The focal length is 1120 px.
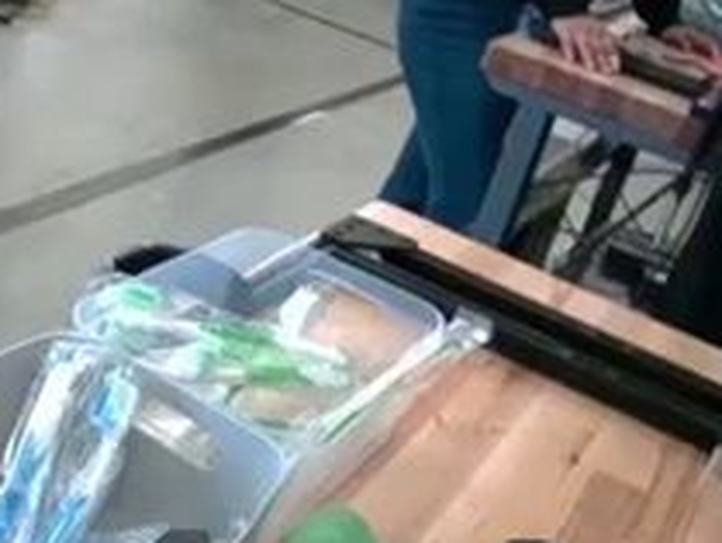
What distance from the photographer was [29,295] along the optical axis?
8.120 feet

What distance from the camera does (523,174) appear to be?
1.889m

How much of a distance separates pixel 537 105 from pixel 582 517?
1.201m

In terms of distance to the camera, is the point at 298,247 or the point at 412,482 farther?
the point at 298,247

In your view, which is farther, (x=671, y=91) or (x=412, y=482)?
(x=671, y=91)

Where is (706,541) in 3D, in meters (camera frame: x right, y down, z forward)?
(0.205, 0.161, 0.671)

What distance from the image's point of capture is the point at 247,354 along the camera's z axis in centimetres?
59.2

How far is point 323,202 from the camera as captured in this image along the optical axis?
11.246 ft

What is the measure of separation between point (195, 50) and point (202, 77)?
0.367m

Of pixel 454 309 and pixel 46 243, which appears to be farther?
pixel 46 243

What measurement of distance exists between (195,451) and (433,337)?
0.587ft

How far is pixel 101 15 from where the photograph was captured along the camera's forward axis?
4645mm

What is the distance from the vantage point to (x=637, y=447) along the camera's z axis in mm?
750

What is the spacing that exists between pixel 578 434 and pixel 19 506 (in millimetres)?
422

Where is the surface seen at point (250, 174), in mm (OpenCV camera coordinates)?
(-345, -289, 3477)

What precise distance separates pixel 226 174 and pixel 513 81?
1.769 meters

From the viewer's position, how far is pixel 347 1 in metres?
5.573

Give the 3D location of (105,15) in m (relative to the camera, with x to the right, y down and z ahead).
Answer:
(-1.055, -1.038, 4.661)

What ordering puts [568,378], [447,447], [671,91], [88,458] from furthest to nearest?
[671,91], [568,378], [447,447], [88,458]

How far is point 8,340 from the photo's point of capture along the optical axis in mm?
2285

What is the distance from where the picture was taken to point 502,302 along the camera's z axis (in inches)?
34.46

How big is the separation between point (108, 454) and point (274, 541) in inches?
4.45

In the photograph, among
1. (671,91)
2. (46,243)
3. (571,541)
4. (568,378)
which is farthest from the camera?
(46,243)
